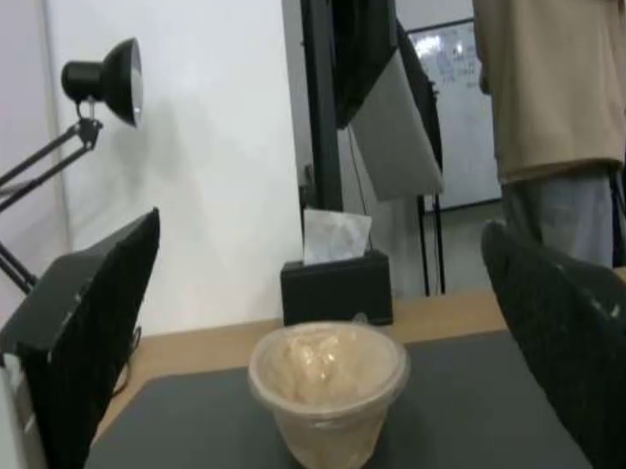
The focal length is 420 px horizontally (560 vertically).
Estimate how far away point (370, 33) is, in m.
0.893
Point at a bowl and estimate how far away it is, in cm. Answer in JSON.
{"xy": [329, 379], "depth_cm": 47.4}
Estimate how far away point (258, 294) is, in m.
0.940
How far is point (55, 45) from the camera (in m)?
0.936
